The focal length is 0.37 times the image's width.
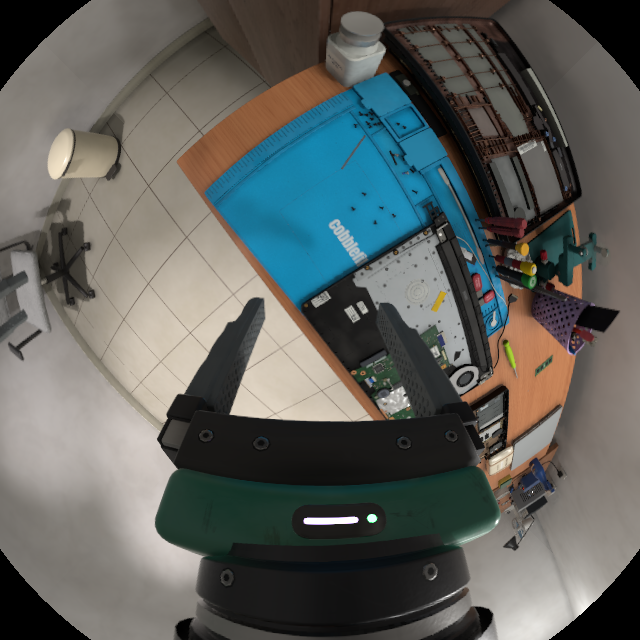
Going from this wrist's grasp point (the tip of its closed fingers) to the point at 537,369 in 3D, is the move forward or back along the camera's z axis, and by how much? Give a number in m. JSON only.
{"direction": "forward", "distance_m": 0.224}

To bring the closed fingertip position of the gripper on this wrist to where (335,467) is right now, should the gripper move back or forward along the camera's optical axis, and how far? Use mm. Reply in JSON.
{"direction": "back", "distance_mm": 120}

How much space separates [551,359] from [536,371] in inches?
2.27

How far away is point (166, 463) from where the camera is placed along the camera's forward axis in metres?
1.38

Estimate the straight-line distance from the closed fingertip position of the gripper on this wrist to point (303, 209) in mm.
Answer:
159

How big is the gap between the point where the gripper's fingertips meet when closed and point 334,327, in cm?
16.1

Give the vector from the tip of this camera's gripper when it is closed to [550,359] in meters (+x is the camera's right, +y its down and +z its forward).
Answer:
(0.567, 0.104, 0.213)

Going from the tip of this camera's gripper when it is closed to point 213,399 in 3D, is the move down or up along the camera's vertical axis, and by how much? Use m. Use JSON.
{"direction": "down", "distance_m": 0.036}

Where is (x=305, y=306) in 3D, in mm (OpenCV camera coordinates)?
(-19, -18, 309)

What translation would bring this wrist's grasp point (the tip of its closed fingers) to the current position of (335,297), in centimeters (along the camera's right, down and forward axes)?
(1.9, -2.2, 14.0)

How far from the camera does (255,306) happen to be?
14.9 cm

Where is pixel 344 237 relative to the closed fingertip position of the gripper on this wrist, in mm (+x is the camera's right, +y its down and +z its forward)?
(29, -94, 110)

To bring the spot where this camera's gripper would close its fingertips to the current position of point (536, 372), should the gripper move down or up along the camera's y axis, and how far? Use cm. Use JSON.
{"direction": "down", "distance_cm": 13.5}

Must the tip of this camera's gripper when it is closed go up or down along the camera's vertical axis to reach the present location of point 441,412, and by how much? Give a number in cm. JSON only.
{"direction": "down", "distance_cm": 4.2}

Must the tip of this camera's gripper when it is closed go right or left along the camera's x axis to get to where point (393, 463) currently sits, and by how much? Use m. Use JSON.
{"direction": "right", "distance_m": 0.017}

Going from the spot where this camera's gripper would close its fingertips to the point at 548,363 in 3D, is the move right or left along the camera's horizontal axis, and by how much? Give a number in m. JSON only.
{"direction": "right", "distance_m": 0.568}

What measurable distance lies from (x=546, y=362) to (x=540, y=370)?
0.03 meters

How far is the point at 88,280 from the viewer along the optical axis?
101.6 cm

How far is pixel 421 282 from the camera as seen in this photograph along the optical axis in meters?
0.30
